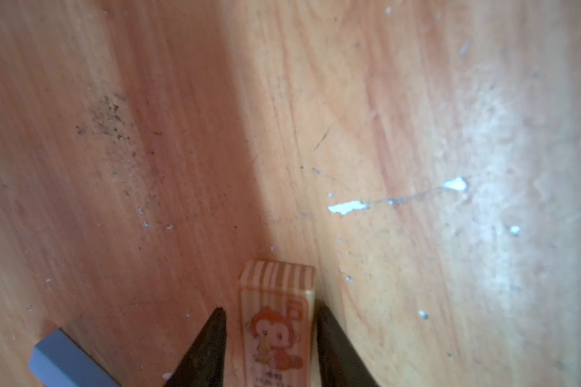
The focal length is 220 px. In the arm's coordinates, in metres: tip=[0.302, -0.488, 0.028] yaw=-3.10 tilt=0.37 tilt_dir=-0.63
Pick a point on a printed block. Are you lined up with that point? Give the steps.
Printed block: pixel (276, 331)
Where the gripper would land: (271, 318)
Gap right in the image ≈ 0.004 m
Gap up in the image ≈ 0.005 m (measured parallel to the ground, though from here the point appears below the landing spot)
Image right, in the arm's axes = (cos(yaw), sin(yaw)) = (cos(-3.10), sin(-3.10)) = (-0.999, -0.042)
Image up, in the arm's axes = (-sin(yaw), cos(yaw)) = (0.042, -0.999)
Move = gap right × image right + gap up × image up = 0.004 × (-0.999, -0.042) + 0.005 × (0.042, -0.999) = (-0.004, -0.005) m
New position = tip + move = (0.302, -0.488) + (-0.004, -0.005) = (0.298, -0.493) m
Distance to move = √((-0.004)² + (-0.005)²) = 0.006 m
Lined up (within 0.02 m)? 0.006 < 0.02, so yes
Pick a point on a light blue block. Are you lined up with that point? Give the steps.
Light blue block: pixel (70, 368)
Where the gripper would land: (271, 318)
Gap right in the image ≈ -0.133 m
Gap up in the image ≈ -0.065 m
Image right, in the arm's axes = (cos(yaw), sin(yaw)) = (cos(-3.10), sin(-3.10)) = (-0.999, -0.042)
Image up, in the arm's axes = (-sin(yaw), cos(yaw)) = (0.042, -0.999)
Move = gap right × image right + gap up × image up = -0.133 × (-0.999, -0.042) + (-0.065) × (0.042, -0.999) = (0.130, 0.071) m
New position = tip + move = (0.302, -0.488) + (0.130, 0.071) = (0.432, -0.417) m
Distance to move = √(0.130² + 0.071²) = 0.148 m
Lined up (within 0.02 m)? 0.148 ≥ 0.02, so no
